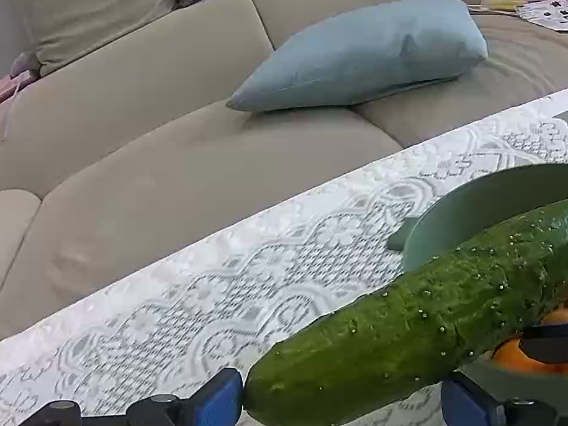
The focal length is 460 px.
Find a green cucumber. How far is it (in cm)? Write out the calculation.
Pixel: (404, 336)
Opposite edges: (405, 273), (456, 368)
Apparent span = sqrt((456 - 405)^2 + (368 - 273)^2) = 108 px
Actual span ≈ 3.5 cm
Depth = focal length * actual span / apparent span = 460 * 3.5 / 108 = 14.9 cm
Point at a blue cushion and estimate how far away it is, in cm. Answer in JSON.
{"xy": [369, 53], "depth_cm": 69.7}
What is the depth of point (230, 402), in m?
0.13
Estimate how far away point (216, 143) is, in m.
0.75
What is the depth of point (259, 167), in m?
0.65
